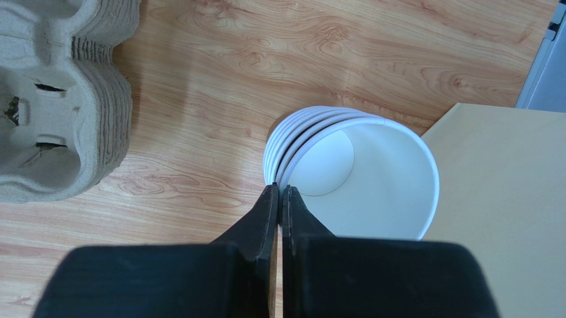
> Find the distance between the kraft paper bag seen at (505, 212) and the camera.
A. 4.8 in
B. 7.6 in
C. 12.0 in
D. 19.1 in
B
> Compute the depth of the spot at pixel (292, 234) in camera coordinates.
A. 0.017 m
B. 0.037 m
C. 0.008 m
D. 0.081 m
D
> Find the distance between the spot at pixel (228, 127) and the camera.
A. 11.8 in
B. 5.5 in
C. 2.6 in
A
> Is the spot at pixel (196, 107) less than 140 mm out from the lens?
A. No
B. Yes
A
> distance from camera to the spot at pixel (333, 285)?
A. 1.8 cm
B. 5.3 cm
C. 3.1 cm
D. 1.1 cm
C
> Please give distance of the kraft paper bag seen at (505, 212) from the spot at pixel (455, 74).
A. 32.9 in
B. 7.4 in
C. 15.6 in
B
